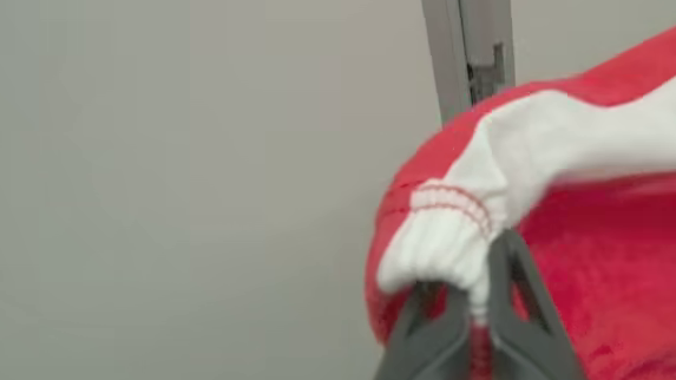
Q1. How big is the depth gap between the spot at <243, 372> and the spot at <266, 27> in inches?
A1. It's 4.7 inches farther away.

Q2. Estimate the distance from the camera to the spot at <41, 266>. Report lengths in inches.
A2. 16.0 inches from the camera.

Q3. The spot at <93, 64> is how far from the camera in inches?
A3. Roughly 14.4 inches.

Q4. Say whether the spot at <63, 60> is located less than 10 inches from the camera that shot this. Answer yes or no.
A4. no

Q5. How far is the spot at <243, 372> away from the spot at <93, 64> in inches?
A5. Around 10.5 inches, point to point.

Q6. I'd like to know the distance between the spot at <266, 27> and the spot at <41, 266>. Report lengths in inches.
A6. It comes to 7.9 inches.

